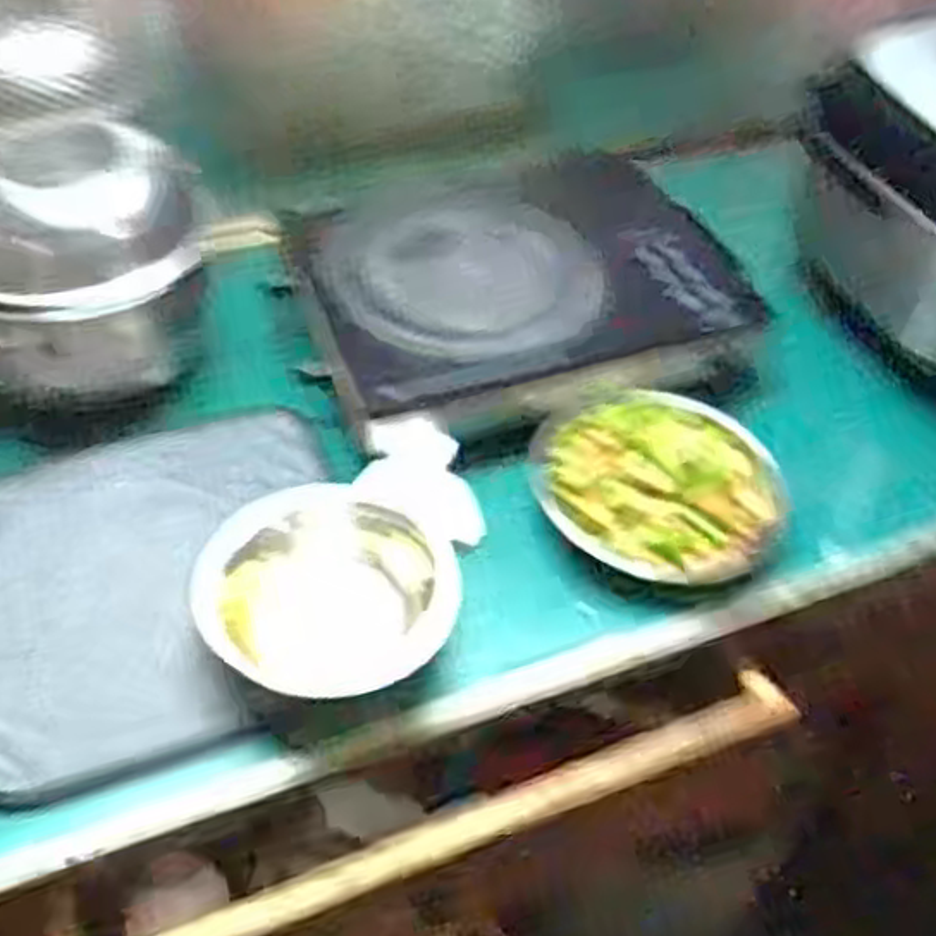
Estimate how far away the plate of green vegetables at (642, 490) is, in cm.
91.5
